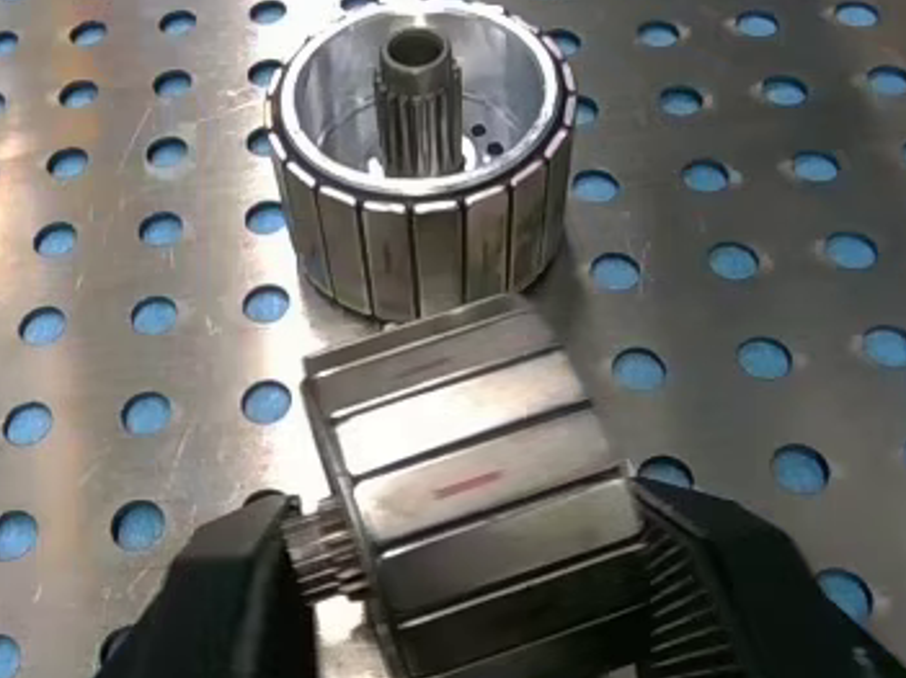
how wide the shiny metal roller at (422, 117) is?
33 millimetres

